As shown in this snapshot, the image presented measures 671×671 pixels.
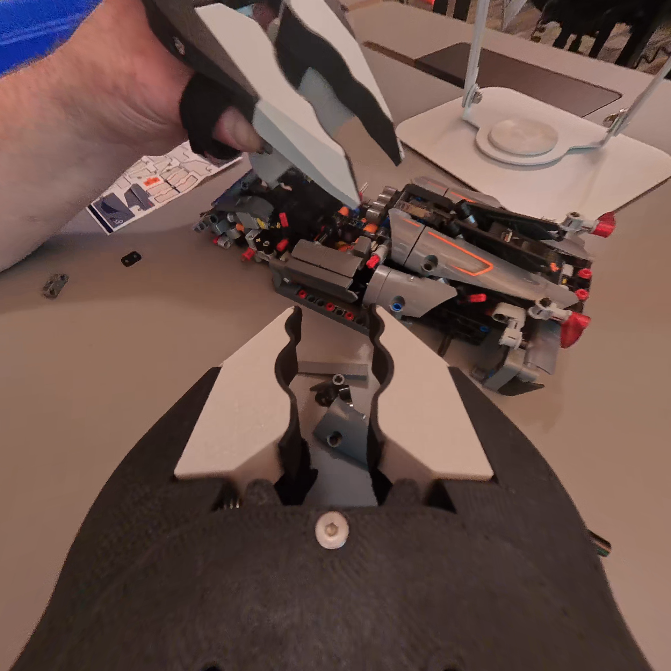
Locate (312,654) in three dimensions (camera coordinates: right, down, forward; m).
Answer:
(-0.003, 0.042, 0.037)

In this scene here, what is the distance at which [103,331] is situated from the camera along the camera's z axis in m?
0.215

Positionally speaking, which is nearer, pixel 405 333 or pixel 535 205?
pixel 405 333

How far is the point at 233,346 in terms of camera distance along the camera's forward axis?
200 mm

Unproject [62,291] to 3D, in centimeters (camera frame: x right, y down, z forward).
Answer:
(-23.1, -3.7, 23.9)

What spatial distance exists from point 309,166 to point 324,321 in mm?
98

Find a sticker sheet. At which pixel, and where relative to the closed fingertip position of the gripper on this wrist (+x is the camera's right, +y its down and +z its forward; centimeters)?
[152, 188], offset (-19.8, -14.4, 15.2)

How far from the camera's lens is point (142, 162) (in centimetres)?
33.1

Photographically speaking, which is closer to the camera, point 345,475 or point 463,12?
point 345,475

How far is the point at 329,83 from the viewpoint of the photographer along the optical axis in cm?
16.5

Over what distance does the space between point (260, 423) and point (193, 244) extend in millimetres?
238

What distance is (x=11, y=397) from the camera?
0.193m

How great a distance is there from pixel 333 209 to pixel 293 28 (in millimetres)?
91

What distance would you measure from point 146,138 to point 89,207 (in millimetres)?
175

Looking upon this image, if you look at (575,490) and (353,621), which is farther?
(575,490)

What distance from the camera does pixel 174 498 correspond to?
2.25 inches

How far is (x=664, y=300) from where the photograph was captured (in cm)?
19.1

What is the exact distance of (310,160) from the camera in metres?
0.142
